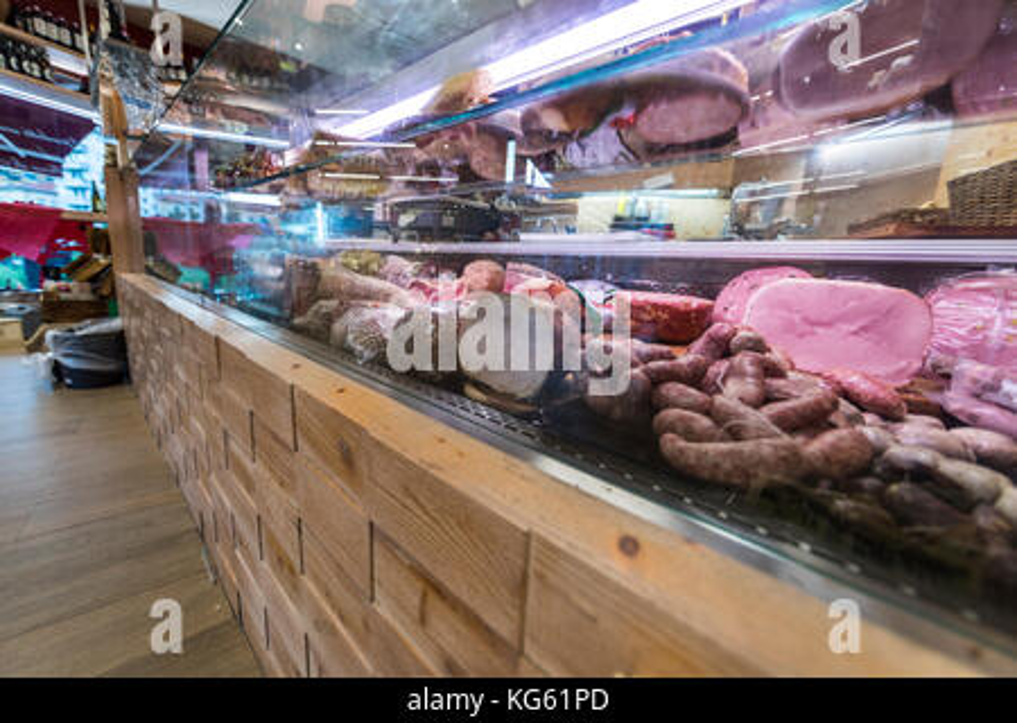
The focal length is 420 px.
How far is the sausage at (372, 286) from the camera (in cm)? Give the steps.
Edge pixels: (319, 279), (413, 297)
Actual span ≈ 23.8 cm
Apparent span = √((413 - 319)² + (297 - 279)²) = 96 px
Depth = focal length × actual span / apparent span = 420 × 23.8 / 96 = 104.1 cm
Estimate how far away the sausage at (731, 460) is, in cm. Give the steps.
Edge pixels: (660, 454), (805, 460)
Actual span ≈ 13.0 cm
Apparent span = √((805 - 660)² + (460 - 454)²) = 145 px
Depth = focal length × actual span / apparent span = 420 × 13.0 / 145 = 37.7 cm
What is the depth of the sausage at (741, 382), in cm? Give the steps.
Edge pixels: (745, 351), (745, 404)
Actual span ≈ 6.2 cm
Apparent span = 404 - 351 = 53 px
Depth = focal length × actual span / apparent span = 420 × 6.2 / 53 = 49.1 cm
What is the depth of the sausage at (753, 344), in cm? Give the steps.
Edge pixels: (729, 349), (771, 348)
Actual span ≈ 5.6 cm
Apparent span = √((771 - 729)² + (349 - 348)²) = 42 px
Depth = focal length × actual span / apparent span = 420 × 5.6 / 42 = 56.0 cm
